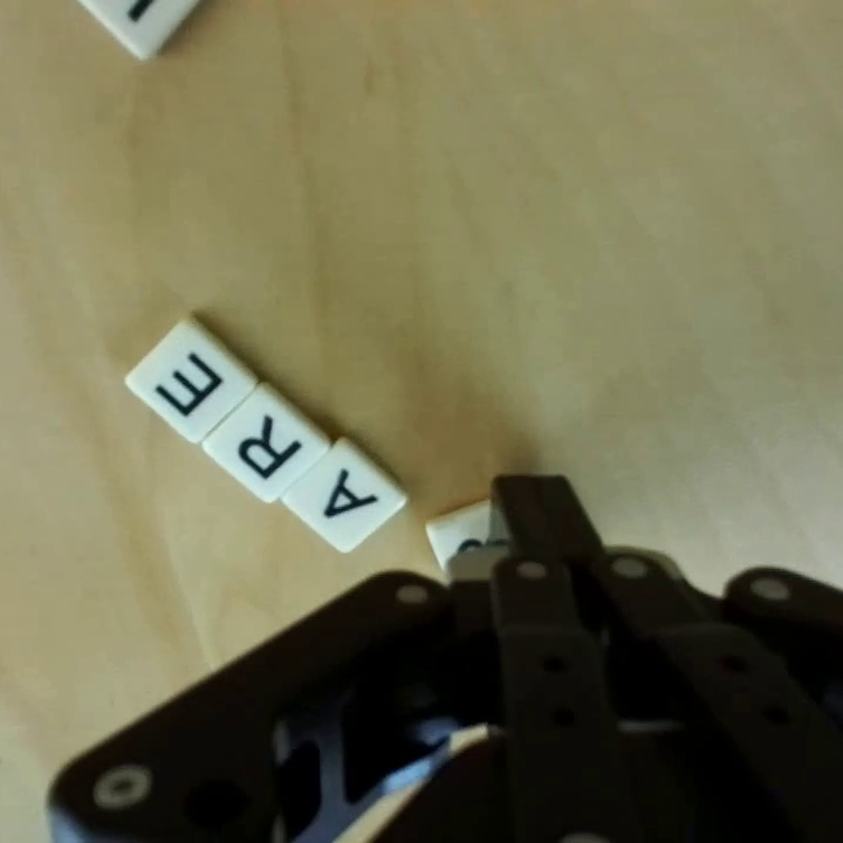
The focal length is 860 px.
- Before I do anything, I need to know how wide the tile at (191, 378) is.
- A gripper closing on the tile at (191, 378) needs an opening of about 0.018 m.
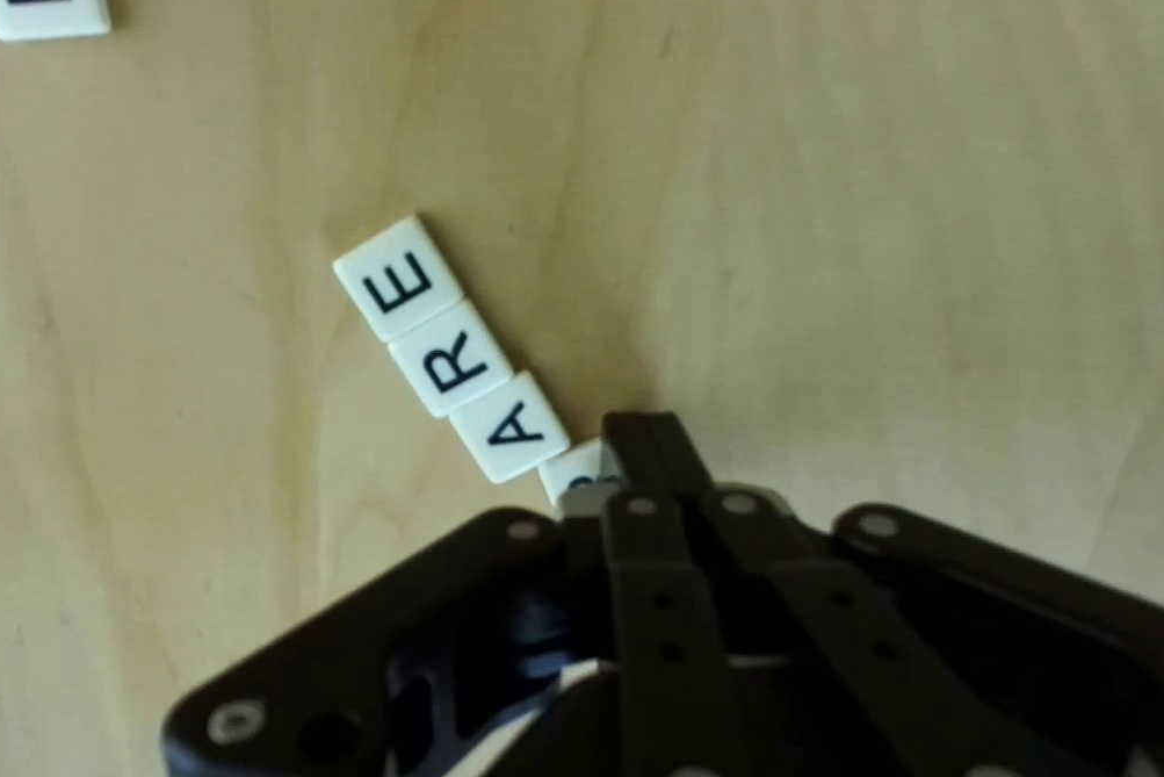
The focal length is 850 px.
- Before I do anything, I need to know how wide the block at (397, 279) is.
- A gripper closing on the block at (397, 279) needs an opening of about 0.018 m.
